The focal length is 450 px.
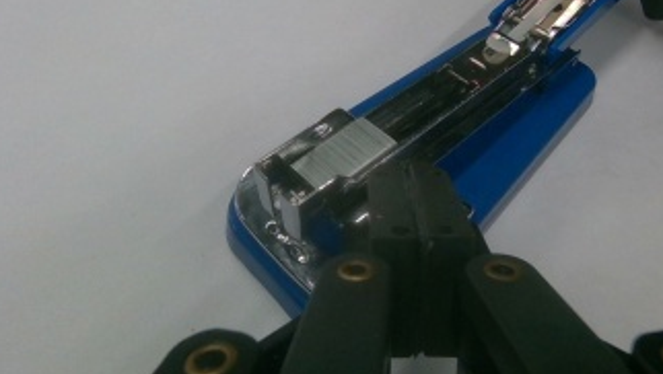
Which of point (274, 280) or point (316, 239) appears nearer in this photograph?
point (316, 239)

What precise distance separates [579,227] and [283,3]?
152mm

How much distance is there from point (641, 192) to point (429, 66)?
7.9 centimetres

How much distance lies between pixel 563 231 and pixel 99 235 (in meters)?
0.135

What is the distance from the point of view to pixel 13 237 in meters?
0.135

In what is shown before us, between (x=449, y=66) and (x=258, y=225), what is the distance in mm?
69

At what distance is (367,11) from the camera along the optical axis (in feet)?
0.638

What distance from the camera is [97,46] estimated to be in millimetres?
185

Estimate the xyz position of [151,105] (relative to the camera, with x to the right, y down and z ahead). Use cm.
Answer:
(-6.5, -2.9, 16.4)

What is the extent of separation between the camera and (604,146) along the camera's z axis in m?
0.146

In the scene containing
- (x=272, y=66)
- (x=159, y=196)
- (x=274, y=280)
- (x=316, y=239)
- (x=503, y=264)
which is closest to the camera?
(x=503, y=264)

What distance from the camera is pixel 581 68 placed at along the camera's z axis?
152 mm

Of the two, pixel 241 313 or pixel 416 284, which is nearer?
pixel 416 284

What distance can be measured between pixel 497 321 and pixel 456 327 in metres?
0.017

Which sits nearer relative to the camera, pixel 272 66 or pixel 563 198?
pixel 563 198

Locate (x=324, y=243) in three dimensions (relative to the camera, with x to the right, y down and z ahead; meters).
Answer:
(-0.001, 0.011, 0.091)

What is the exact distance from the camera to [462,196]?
12.4 cm

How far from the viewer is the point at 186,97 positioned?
166 mm

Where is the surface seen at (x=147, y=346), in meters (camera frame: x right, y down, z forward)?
(-0.045, 0.039, 0.115)

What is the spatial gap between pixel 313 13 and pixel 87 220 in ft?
0.401

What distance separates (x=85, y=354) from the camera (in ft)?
0.375

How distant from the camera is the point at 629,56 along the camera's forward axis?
0.173 m

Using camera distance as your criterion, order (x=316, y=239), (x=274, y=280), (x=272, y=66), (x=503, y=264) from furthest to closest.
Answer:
(x=272, y=66) → (x=274, y=280) → (x=316, y=239) → (x=503, y=264)
